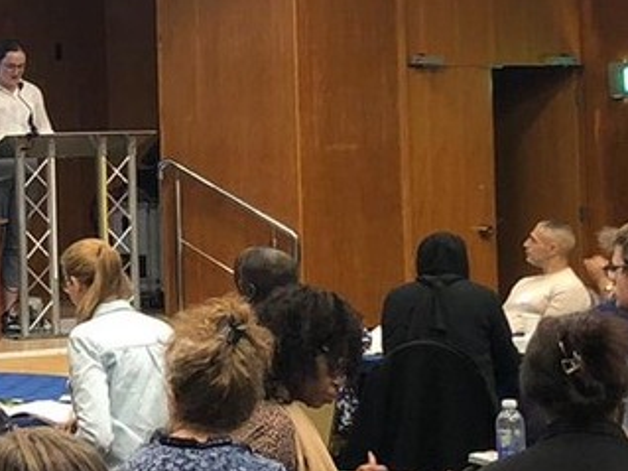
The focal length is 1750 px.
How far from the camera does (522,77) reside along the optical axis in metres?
12.6

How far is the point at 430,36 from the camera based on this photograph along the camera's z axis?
38.0 ft

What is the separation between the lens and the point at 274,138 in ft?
36.1

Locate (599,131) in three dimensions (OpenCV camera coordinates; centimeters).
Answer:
(195, -72, 1245)

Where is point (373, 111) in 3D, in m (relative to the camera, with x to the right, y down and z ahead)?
(0.37, -0.79, 11.32)

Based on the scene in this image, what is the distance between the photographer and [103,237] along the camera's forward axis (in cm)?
977

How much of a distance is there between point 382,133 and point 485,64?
955mm

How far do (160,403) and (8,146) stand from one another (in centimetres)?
521

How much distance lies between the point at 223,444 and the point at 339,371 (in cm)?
119

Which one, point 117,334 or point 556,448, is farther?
point 117,334

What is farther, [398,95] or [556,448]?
[398,95]

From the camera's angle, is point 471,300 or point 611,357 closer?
point 611,357

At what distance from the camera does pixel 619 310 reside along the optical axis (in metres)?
5.68

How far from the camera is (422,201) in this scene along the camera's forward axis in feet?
37.9

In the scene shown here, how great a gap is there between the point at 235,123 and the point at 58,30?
235 centimetres

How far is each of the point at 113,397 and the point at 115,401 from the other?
0.04ft

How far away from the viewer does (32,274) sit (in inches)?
422

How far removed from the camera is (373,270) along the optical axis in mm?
11334

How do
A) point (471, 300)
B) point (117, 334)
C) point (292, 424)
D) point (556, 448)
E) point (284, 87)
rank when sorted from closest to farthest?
point (556, 448) → point (292, 424) → point (117, 334) → point (471, 300) → point (284, 87)

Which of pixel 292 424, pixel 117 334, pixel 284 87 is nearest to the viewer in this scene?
pixel 292 424

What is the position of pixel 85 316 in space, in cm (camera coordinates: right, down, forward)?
(-68, 24, 522)

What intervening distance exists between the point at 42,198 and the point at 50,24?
2.20 m

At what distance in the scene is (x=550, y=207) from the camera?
12.6 metres
